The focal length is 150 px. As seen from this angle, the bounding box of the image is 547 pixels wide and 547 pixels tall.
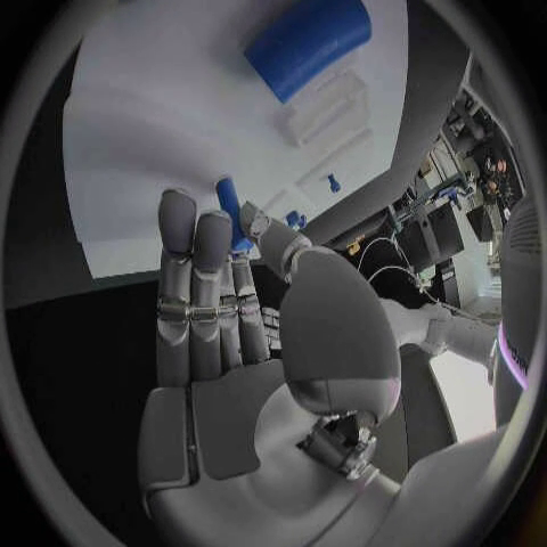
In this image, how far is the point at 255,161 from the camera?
0.428 feet

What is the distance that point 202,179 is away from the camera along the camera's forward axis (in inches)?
4.65

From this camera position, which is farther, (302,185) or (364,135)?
(302,185)

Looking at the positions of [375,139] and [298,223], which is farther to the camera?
[298,223]

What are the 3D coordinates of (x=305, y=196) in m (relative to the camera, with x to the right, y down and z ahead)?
(0.058, -0.097, 0.227)

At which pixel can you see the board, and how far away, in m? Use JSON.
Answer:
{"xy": [172, 127], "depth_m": 0.069}

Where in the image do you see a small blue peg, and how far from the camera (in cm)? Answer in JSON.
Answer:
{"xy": [233, 207], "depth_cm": 11.9}

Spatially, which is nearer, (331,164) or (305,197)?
(331,164)

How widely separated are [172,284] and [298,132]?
13.8cm

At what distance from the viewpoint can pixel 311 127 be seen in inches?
4.41

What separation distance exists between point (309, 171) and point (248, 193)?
3.09 inches

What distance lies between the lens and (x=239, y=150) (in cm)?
11.2

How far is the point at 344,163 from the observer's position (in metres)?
0.173

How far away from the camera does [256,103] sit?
0.081 m

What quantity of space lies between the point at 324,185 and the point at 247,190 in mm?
124

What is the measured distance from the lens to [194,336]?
7.8cm

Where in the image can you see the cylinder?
[309,47]

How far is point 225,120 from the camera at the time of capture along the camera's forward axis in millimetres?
83

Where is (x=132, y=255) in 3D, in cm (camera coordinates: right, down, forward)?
(-17.9, -1.8, 15.3)

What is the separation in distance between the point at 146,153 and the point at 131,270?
17.6 centimetres
